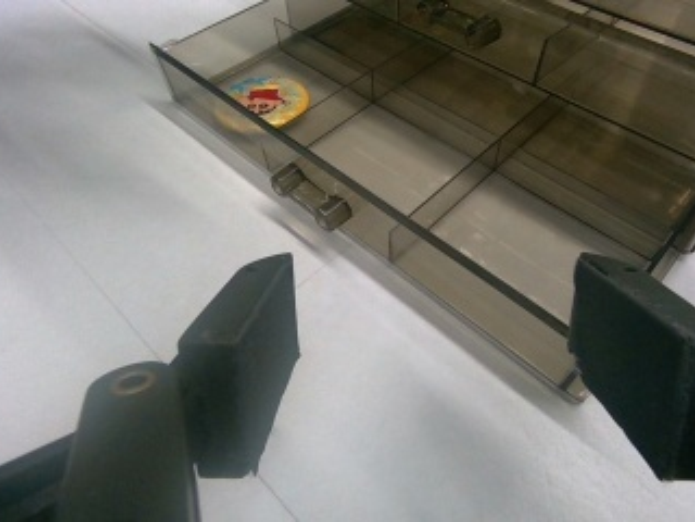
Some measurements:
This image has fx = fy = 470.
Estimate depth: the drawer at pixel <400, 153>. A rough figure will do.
Looks like 214 mm.
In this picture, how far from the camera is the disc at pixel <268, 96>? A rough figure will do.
Roughly 230 mm from the viewpoint.
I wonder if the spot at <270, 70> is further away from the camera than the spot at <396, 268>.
Yes
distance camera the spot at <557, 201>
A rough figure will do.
I'd say 189 mm.
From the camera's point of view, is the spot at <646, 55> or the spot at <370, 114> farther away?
The spot at <370, 114>, I'd say.
